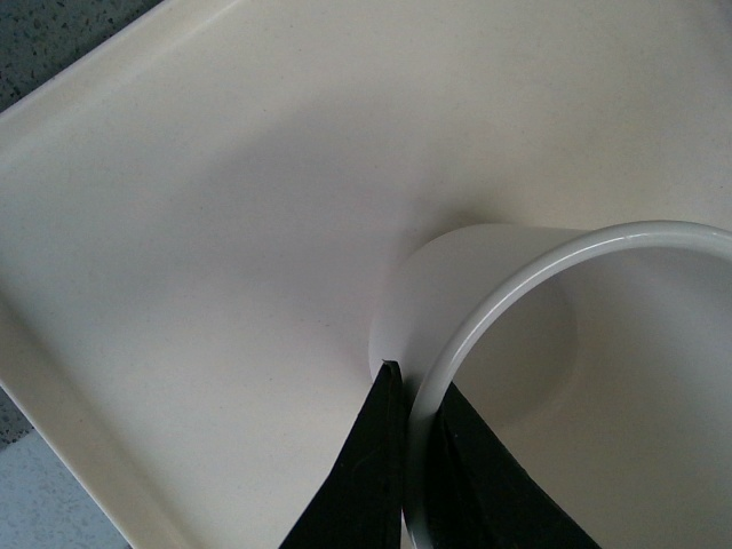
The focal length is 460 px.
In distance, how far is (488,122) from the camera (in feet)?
0.546

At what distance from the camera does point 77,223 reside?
0.160 m

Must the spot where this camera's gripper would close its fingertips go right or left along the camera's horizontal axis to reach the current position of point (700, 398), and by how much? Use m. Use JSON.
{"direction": "right", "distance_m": 0.082}

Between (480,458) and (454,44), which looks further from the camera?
(454,44)

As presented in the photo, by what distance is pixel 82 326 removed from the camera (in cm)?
16.2

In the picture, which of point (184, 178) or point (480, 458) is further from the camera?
point (184, 178)

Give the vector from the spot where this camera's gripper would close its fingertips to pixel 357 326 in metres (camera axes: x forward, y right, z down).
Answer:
(0.065, -0.012, -0.005)

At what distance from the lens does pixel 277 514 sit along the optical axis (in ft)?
0.554

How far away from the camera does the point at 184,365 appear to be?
165mm

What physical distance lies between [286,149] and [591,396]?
0.138m

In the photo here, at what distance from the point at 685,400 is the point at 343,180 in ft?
0.412

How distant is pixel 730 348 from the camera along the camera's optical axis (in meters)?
0.115

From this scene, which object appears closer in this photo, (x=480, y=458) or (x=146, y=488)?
(x=480, y=458)

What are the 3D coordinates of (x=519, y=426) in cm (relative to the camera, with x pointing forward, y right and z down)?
(16.9, 5.8, 5.4)

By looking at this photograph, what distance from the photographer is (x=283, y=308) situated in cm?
16.6

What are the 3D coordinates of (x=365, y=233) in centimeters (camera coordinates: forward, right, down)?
(16.6, 0.0, -1.7)

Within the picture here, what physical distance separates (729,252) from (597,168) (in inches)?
3.90

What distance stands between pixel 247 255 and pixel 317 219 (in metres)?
0.028

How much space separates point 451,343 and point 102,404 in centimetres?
14.4

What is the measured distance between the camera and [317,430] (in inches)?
6.63

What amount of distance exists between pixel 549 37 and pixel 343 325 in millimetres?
130

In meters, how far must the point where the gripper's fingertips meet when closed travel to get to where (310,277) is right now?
0.074

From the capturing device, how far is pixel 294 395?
0.168 m

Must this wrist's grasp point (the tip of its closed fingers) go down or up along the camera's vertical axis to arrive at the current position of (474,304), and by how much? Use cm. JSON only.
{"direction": "up", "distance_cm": 1.7}

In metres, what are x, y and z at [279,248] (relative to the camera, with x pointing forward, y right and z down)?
(0.165, -0.031, -0.012)
